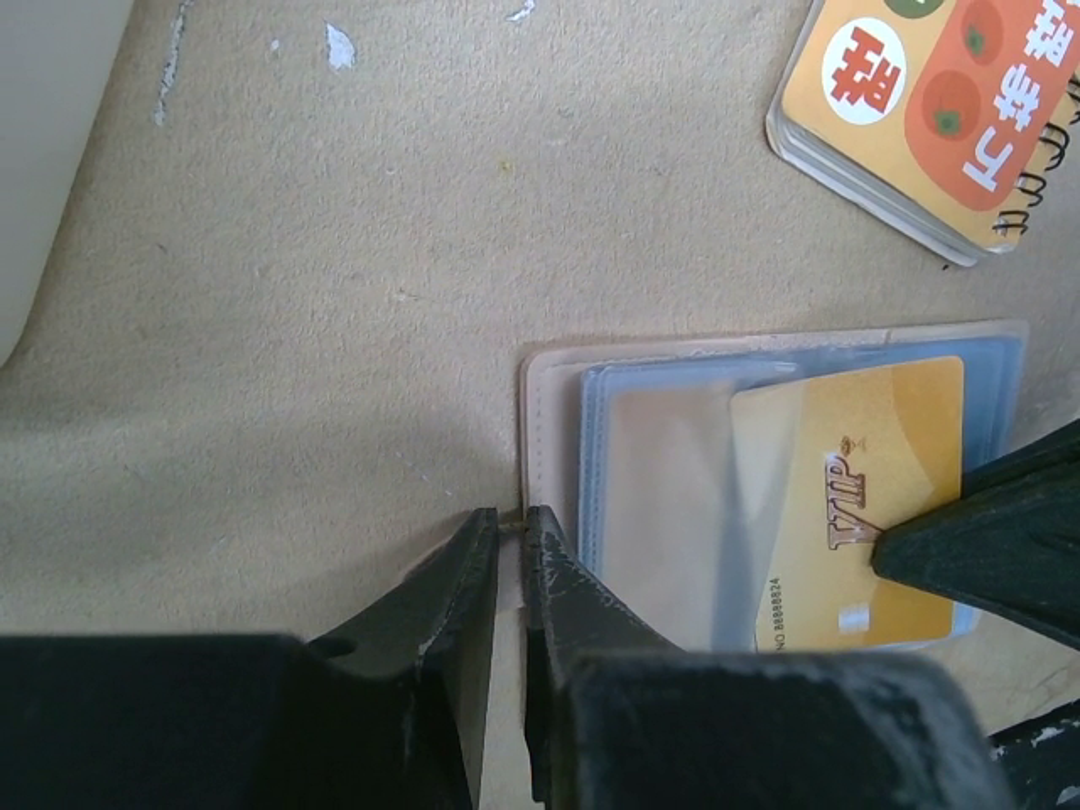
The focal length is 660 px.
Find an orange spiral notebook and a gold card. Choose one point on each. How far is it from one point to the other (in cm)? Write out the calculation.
Orange spiral notebook: pixel (928, 108), depth ≈ 15.4 cm
Gold card: pixel (849, 454), depth ≈ 16.5 cm
Gap in the image plane ≈ 8.4 cm
Depth gap = 16.5 - 15.4 = 1.1 cm
Straight-line distance = √(gap in the image plane² + depth gap²) = √(8.4² + 1.1²) = 8.5 cm
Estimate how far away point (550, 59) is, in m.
0.132
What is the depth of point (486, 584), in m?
0.105
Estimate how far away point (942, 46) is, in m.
0.151
